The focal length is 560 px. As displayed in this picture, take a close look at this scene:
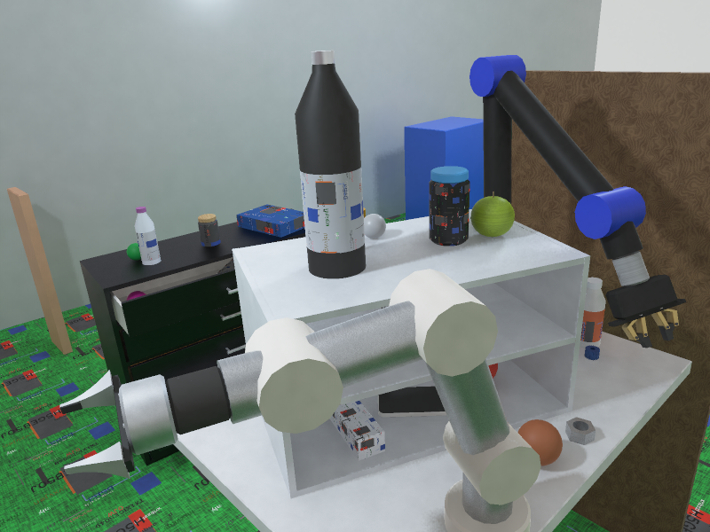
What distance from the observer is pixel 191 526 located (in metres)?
1.665

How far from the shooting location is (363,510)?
78.9 cm

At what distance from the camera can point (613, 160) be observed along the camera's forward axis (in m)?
1.258

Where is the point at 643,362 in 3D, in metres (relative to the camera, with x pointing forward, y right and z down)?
(1.091, 0.559, 0.186)

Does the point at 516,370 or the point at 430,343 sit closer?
the point at 430,343

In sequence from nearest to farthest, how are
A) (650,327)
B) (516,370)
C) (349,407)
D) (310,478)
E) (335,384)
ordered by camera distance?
(335,384) < (310,478) < (349,407) < (516,370) < (650,327)

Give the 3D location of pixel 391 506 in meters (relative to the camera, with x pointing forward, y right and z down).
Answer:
(0.792, 0.052, 0.339)

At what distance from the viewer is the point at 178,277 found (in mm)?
2005

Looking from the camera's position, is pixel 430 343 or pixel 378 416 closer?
pixel 430 343

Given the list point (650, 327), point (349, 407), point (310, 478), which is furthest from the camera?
point (650, 327)

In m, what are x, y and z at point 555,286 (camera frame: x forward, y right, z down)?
(0.932, 0.331, 0.034)

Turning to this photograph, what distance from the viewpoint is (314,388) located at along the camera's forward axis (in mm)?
552

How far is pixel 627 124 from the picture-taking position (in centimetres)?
121.3

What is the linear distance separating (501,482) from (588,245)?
85.4 centimetres

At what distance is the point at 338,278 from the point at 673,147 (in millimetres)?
803

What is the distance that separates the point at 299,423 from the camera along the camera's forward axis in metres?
0.561

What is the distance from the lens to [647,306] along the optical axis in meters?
0.872

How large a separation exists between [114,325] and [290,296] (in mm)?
1138

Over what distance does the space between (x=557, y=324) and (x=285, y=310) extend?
1.571 ft

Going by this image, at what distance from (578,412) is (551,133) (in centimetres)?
47.8

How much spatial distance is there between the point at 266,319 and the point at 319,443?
0.965ft

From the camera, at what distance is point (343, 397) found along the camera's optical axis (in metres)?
0.786

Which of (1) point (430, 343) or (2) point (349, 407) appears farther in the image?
(2) point (349, 407)
